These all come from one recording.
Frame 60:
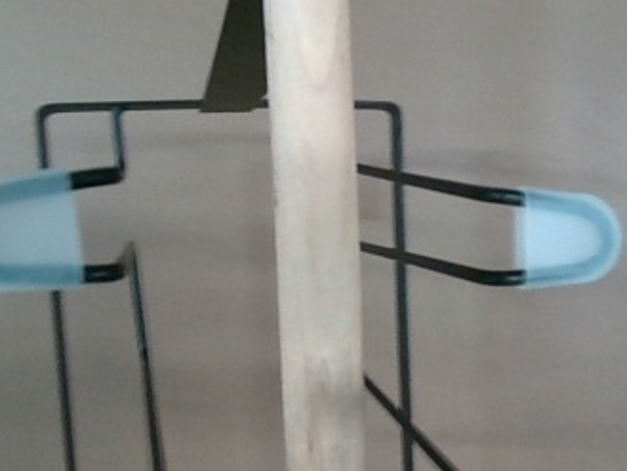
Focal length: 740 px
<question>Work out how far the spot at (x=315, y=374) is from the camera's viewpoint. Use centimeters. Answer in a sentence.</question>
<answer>The camera is separated from the spot at (x=315, y=374) by 12.0 centimetres.</answer>
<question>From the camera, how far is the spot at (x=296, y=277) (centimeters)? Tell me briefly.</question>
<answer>The depth of the spot at (x=296, y=277) is 12.1 centimetres.</answer>
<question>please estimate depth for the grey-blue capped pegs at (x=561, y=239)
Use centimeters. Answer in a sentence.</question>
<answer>The grey-blue capped pegs at (x=561, y=239) lie at roughly 16.5 centimetres from the camera.</answer>
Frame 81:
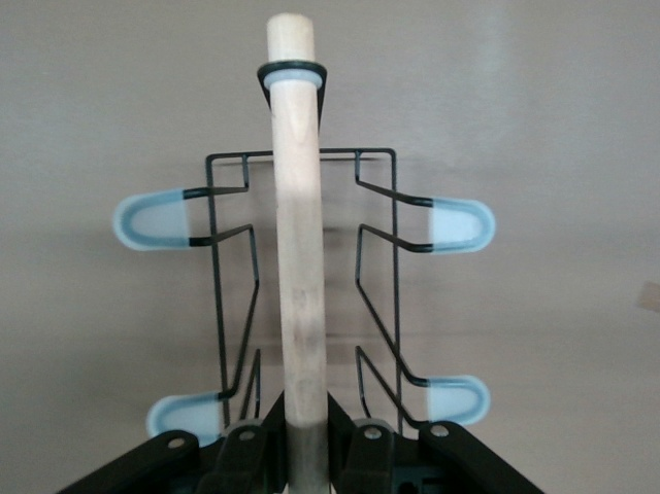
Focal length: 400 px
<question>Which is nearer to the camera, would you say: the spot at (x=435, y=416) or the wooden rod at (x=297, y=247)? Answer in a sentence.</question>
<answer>Looking at the spot at (x=435, y=416) and the wooden rod at (x=297, y=247), what sits nearer the lens is the wooden rod at (x=297, y=247).</answer>
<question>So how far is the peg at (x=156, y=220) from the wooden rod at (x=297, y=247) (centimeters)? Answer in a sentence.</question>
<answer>The actual distance between the peg at (x=156, y=220) and the wooden rod at (x=297, y=247) is close to 5.9 centimetres.</answer>
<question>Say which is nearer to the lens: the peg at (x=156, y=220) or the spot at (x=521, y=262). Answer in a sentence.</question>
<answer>Out of the peg at (x=156, y=220) and the spot at (x=521, y=262), closest to the camera is the peg at (x=156, y=220).</answer>
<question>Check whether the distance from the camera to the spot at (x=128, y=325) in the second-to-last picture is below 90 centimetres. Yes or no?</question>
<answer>Yes</answer>
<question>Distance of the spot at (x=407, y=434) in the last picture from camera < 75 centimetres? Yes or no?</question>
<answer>Yes</answer>
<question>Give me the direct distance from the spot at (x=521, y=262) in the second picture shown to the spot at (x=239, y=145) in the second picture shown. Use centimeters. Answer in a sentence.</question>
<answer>distance from the spot at (x=521, y=262) in the second picture shown to the spot at (x=239, y=145) in the second picture shown is roughly 24.7 centimetres</answer>
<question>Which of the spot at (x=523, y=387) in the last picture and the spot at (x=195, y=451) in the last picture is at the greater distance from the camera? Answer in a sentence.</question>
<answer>Seen from the camera, of the spot at (x=523, y=387) in the last picture and the spot at (x=195, y=451) in the last picture the further one is the spot at (x=523, y=387) in the last picture.</answer>
